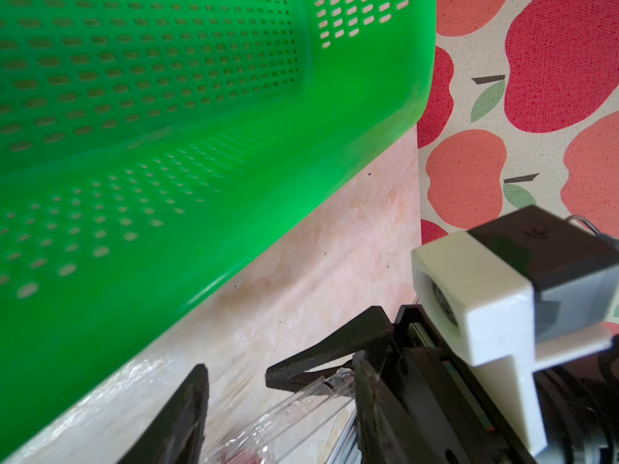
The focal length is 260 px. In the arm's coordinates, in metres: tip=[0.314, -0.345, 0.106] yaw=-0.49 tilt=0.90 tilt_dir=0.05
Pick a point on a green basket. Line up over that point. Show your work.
Green basket: pixel (131, 137)
Where the gripper would land: (169, 311)
Error right in the image: about -0.019 m
Error up in the image: about 0.092 m
Image right, in the arm's axes = (cos(yaw), sin(yaw)) = (cos(-0.49), sin(-0.49)) = (0.882, -0.471)
Image up, in the arm's axes = (-sin(yaw), cos(yaw)) = (0.471, 0.882)
Move = error right * image right + error up * image up = -0.019 * (0.882, -0.471) + 0.092 * (0.471, 0.882) = (0.027, 0.090) m
New position = tip + move = (0.314, -0.345) + (0.027, 0.090) = (0.341, -0.255) m
Distance to move = sqrt(0.027^2 + 0.090^2) = 0.094 m
Lined up already (within 0.02 m)? 0.094 >= 0.02, so no
